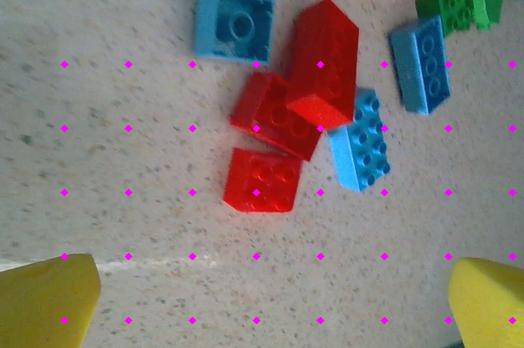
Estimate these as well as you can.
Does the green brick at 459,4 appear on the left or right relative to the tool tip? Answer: Right
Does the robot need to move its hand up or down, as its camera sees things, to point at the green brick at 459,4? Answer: Up
